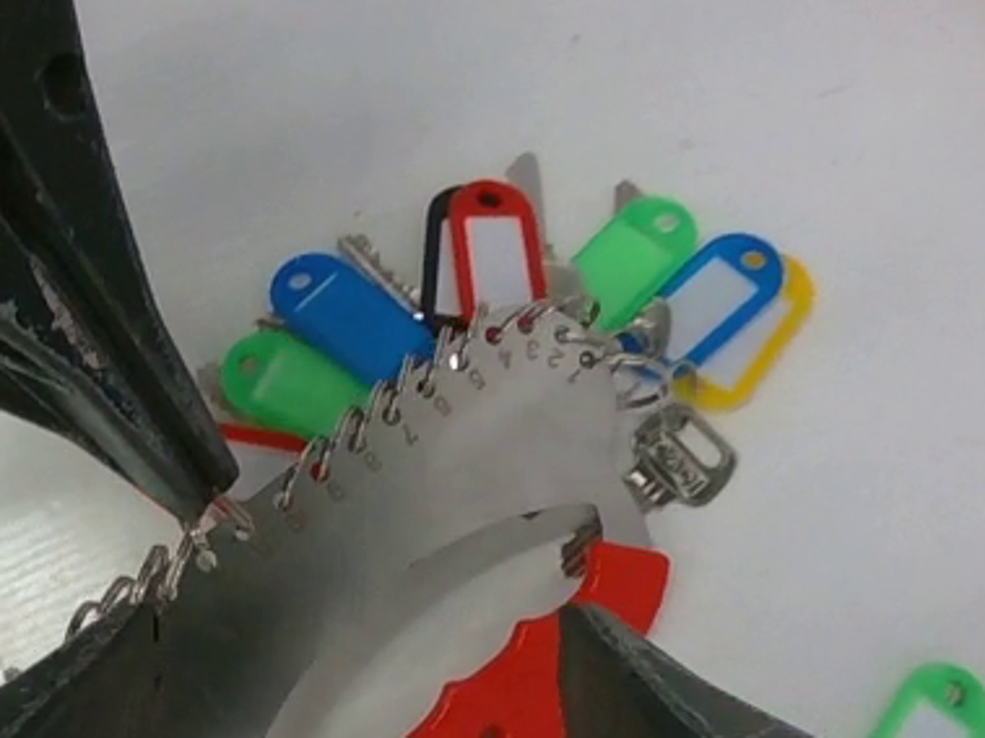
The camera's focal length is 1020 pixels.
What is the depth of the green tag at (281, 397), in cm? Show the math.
Actual span ≈ 2.1 cm
Endpoints: (264, 425), (313, 351)
Apparent span = sqrt((313 - 264)^2 + (425 - 351)^2) = 89 px
Distance = focal length * actual span / apparent span = 1020 * 2.1 / 89 = 24.1 cm
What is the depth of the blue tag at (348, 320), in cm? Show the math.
Actual span ≈ 2.0 cm
Endpoints: (325, 352), (374, 285)
Apparent span = sqrt((374 - 325)^2 + (352 - 285)^2) = 83 px
Distance = focal length * actual span / apparent span = 1020 * 2.0 / 83 = 24.6 cm
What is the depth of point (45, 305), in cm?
15.1
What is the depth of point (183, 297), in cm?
25.8
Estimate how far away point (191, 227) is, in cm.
26.2
